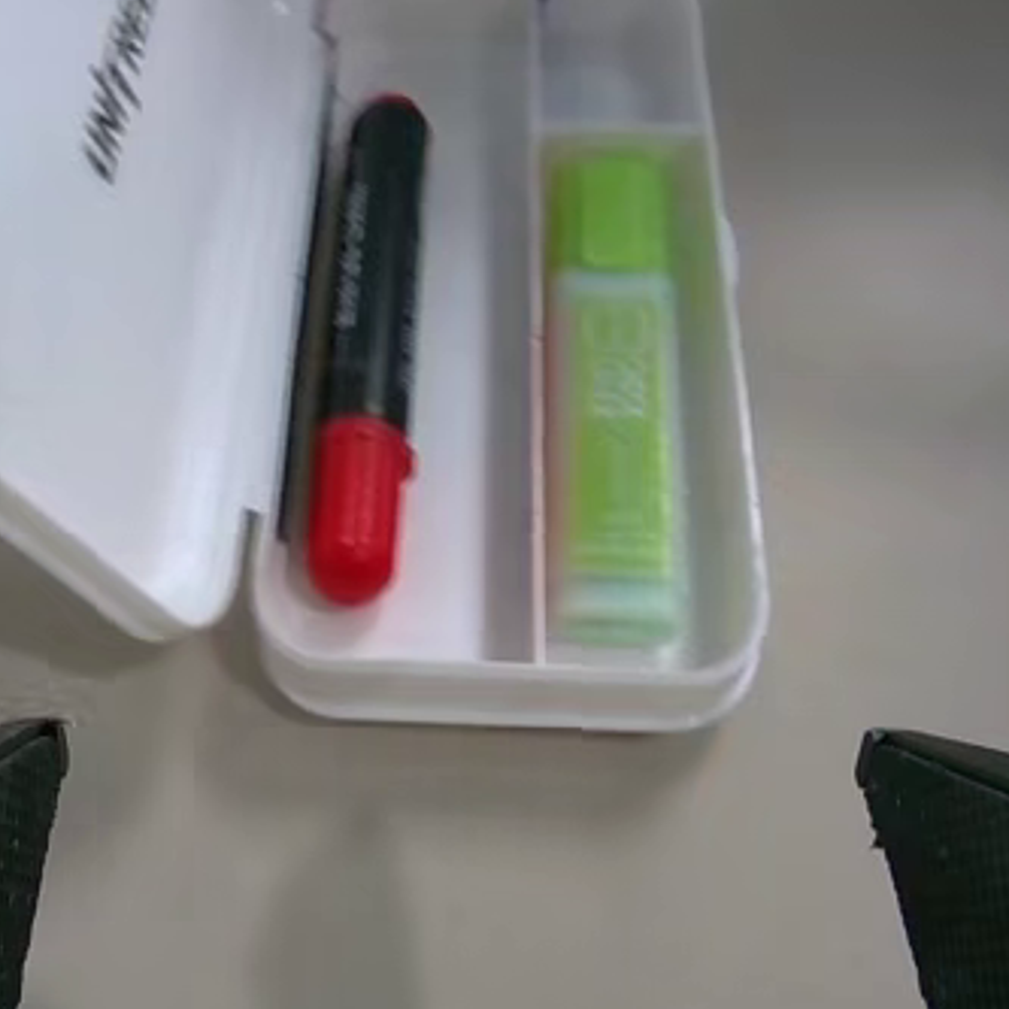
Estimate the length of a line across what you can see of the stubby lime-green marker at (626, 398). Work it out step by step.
Physical size ~ 2.4 cm
Endpoints: (549, 398), (677, 398)
Size in the image = 677 - 549 = 128 px
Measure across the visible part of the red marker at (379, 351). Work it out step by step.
Physical size ~ 1.6 cm
Endpoints: (332, 348), (413, 354)
Size in the image = sqrt((413 - 332)**2 + (354 - 348)**2) = 81 px
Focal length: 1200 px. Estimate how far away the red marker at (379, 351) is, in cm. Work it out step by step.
Distance from the camera = focal length * physical size / size in the image = 1200 * 1.6 / 81 = 23.7 cm
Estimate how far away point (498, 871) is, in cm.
19.7
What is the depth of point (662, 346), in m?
0.233
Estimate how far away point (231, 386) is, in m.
0.228
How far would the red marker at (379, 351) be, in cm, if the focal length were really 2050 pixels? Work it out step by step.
Distance from the camera = focal length * physical size / size in the image = 2050 * 1.6 / 81 = 40.5 cm
